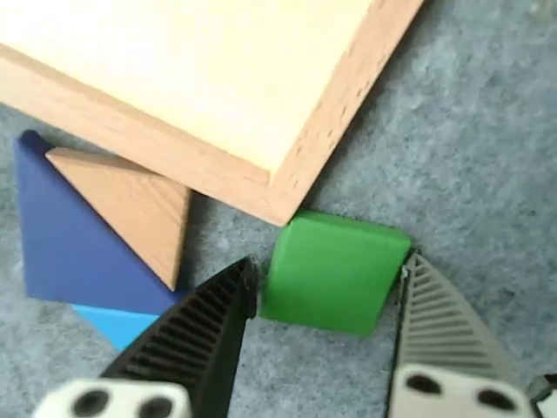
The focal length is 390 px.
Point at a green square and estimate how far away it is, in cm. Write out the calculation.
Pixel: (335, 273)
Endpoints: (270, 260), (391, 286)
Apparent span = sqrt((391 - 270)**2 + (286 - 260)**2) = 124 px
Real span ~ 3.5 cm
Depth = focal length * real span / apparent span = 390 * 3.5 / 124 = 11.0 cm
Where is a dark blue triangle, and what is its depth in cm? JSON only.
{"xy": [49, 235], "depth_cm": 10.5}
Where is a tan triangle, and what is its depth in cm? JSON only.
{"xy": [131, 204], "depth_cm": 10.2}
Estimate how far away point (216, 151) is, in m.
0.10
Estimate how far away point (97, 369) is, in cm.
13.9
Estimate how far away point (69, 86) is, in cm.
9.0
